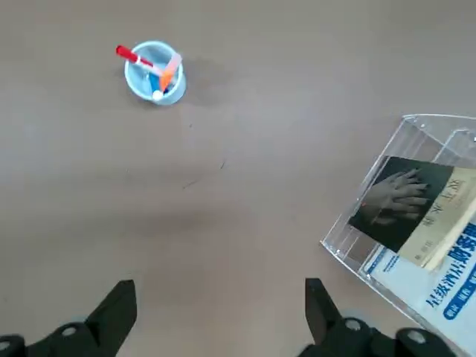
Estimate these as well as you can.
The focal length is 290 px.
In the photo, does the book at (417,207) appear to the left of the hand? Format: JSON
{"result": false}
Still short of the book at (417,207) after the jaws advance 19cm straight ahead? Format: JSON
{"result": true}
